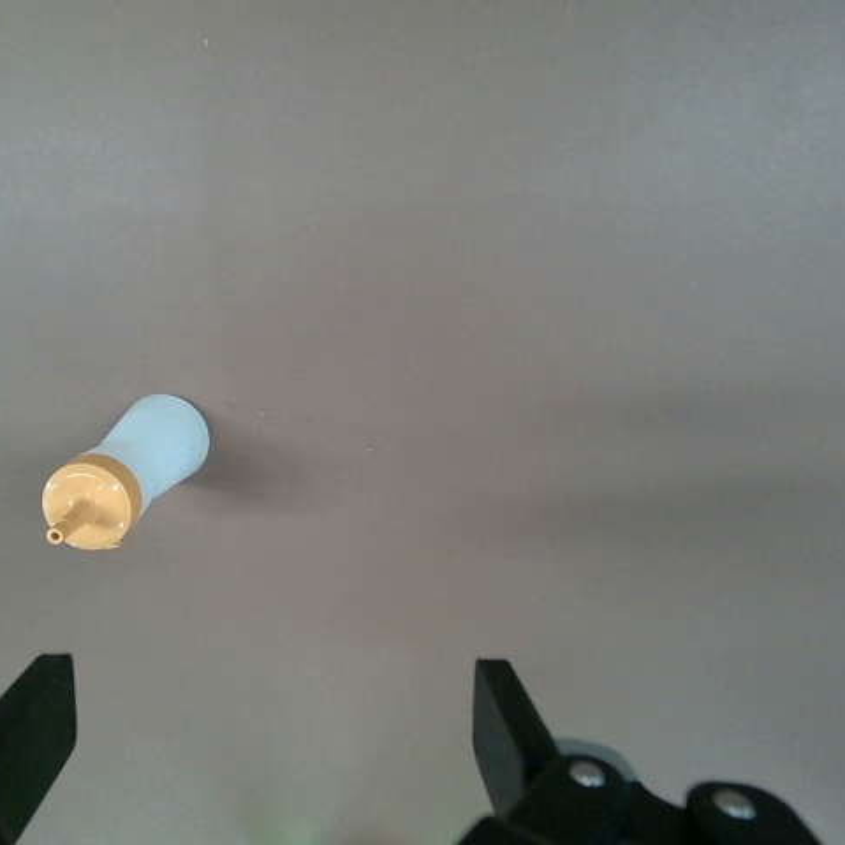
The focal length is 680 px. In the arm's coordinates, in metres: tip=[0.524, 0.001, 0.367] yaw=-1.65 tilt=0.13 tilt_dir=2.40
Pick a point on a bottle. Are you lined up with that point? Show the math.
Bottle: pixel (138, 467)
Going straight down, the gripper lands at: (343, 400)
Offset right in the picture ≈ -0.120 m
Offset up in the picture ≈ -0.019 m
Picture right, in the arm's axes = (cos(yaw), sin(yaw)) = (cos(-1.65), sin(-1.65)) = (-0.079, -0.997)
Picture up, in the arm's axes = (-sin(yaw), cos(yaw)) = (0.997, -0.079)
Move = offset right · picture right + offset up · picture up = -0.120 · (-0.079, -0.997) + (-0.019) · (0.997, -0.079) = (-0.009, 0.121) m
Goal = tip + move = (0.524, 0.001) + (-0.009, 0.121) = (0.515, 0.122) m
Length of the move = √((-0.009)² + 0.121²) = 0.121 m
Lined up (within 0.02 m)? 0.121 ≥ 0.02, so no
